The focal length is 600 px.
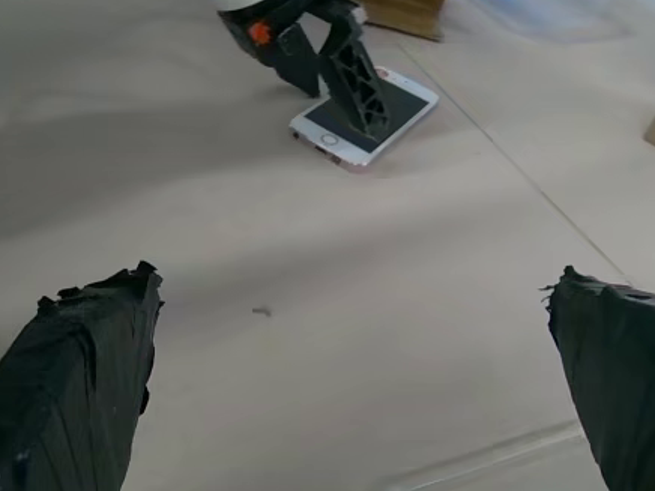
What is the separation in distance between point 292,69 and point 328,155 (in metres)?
0.05

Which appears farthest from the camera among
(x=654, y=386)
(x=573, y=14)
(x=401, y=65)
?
(x=573, y=14)

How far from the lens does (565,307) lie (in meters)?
0.10

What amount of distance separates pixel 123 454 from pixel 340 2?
0.907 feet

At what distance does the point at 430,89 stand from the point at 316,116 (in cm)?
10.4

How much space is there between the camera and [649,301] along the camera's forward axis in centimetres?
8.0

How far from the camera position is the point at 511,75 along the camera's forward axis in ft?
1.50

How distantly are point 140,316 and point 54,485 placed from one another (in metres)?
0.03

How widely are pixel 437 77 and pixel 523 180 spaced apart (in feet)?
0.36

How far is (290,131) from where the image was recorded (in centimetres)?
33.9

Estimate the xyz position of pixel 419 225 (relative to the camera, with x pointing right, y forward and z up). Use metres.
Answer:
(0.047, 0.310, 0.010)

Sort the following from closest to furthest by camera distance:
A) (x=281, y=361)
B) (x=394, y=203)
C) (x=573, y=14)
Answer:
1. (x=281, y=361)
2. (x=394, y=203)
3. (x=573, y=14)

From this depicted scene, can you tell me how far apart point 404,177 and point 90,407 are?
28.1 centimetres

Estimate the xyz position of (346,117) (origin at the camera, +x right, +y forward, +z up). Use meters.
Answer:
(0.011, 0.357, 0.077)

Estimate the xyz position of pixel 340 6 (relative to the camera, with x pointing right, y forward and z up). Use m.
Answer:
(0.006, 0.306, 0.123)

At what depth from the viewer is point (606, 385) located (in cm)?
8.4

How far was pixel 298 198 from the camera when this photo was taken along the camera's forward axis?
30.1 centimetres

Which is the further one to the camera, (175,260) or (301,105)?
(301,105)

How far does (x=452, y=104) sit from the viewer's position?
404 millimetres

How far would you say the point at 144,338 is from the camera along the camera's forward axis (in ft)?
0.30

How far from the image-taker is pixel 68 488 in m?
0.06

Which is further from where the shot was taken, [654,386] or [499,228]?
[499,228]
